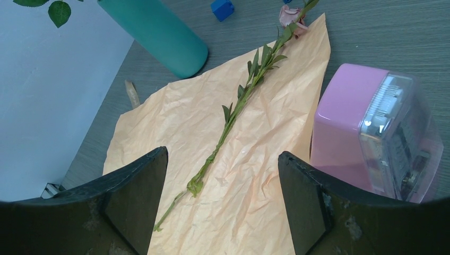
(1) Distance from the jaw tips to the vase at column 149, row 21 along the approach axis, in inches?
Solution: Approx. 12.5 in
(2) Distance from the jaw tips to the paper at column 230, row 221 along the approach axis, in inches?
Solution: Approx. 1.0 in
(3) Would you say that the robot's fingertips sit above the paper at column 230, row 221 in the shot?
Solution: Yes
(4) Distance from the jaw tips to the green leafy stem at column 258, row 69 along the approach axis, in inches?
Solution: Approx. 9.7 in
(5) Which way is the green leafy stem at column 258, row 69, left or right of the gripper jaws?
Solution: Right
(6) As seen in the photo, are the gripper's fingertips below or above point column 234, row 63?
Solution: Below
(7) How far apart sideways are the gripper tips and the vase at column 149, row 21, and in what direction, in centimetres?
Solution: 13.4 cm to the left
